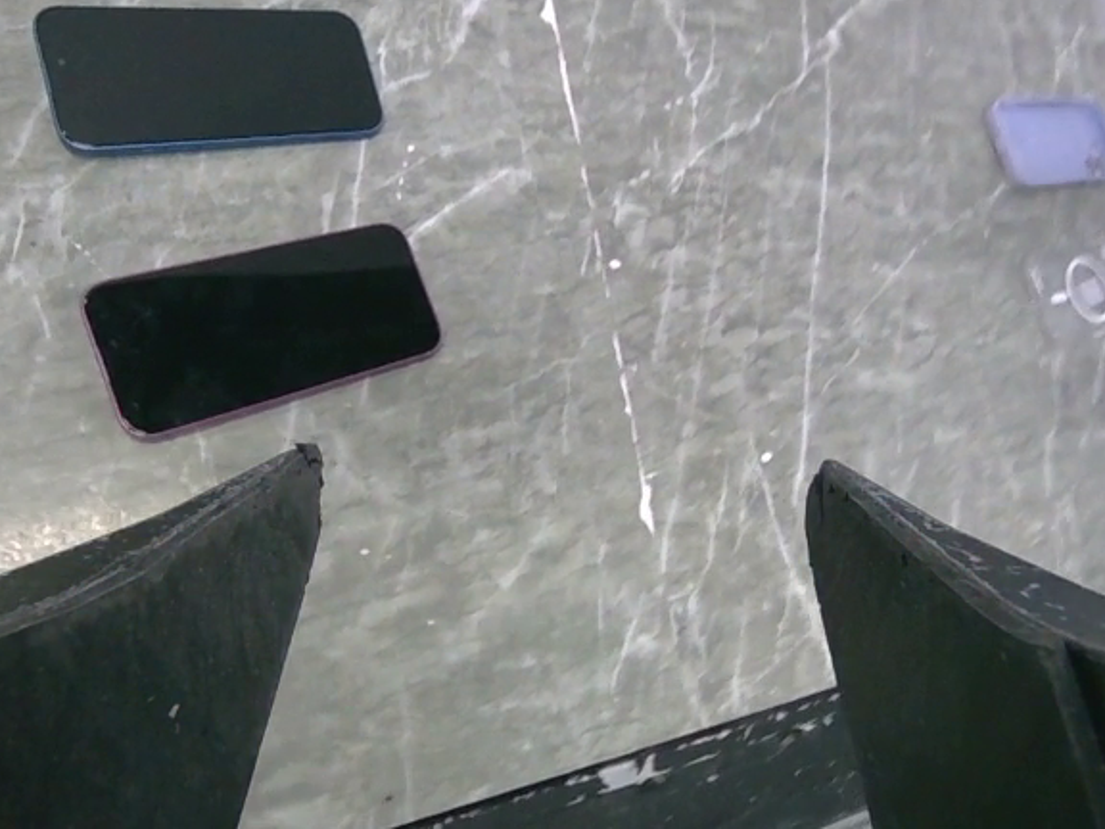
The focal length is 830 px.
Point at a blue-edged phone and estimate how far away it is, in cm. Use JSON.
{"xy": [208, 75], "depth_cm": 39.4}
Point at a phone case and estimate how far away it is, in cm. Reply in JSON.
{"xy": [1052, 141], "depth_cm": 69.5}
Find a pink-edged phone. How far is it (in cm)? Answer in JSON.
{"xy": [261, 329], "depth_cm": 37.8}
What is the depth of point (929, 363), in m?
0.564
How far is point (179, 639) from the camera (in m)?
0.099
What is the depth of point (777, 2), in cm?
59.2
